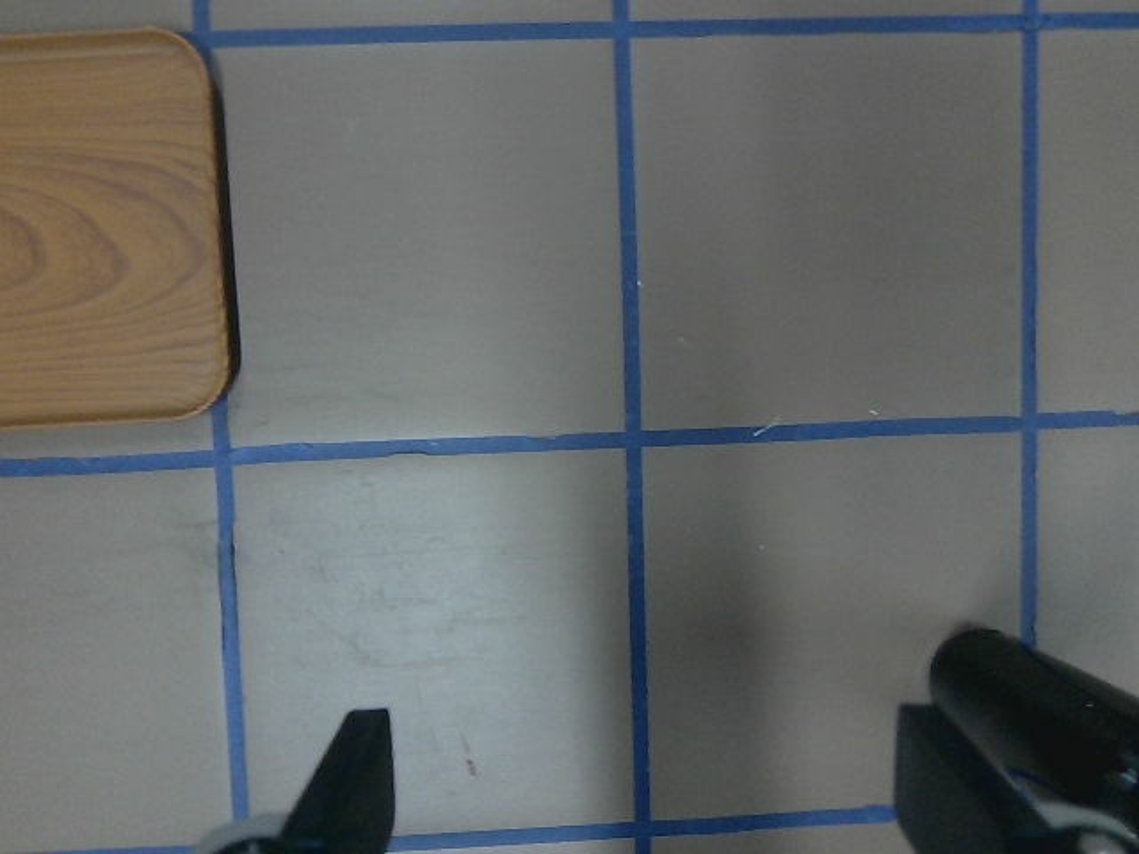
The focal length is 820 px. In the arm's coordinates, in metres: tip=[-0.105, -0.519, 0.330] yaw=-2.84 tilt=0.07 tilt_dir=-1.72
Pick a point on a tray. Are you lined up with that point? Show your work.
Tray: pixel (113, 249)
Spot straight below the gripper: (578, 503)
Gap right in the image ≈ -0.266 m
Gap up in the image ≈ 0.150 m
Image right, in the arm's axes = (cos(yaw), sin(yaw)) = (cos(-2.84), sin(-2.84)) = (-0.955, -0.297)
Image up, in the arm's axes = (-sin(yaw), cos(yaw)) = (0.297, -0.955)
Move = gap right × image right + gap up × image up = -0.266 × (-0.955, -0.297) + 0.150 × (0.297, -0.955) = (0.299, -0.064) m
Goal = tip + move = (-0.105, -0.519) + (0.299, -0.064) = (0.194, -0.583) m
Distance to move = √(0.299² + (-0.064)²) = 0.306 m
Lined up (within 0.02 m)? 0.306 ≥ 0.02, so no
